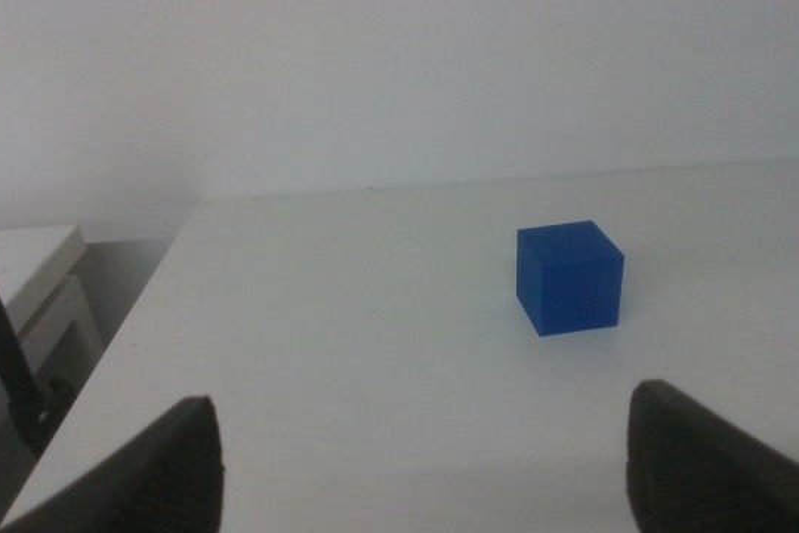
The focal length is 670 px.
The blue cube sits 0.393 meters from the camera.
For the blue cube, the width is 0.068 meters.
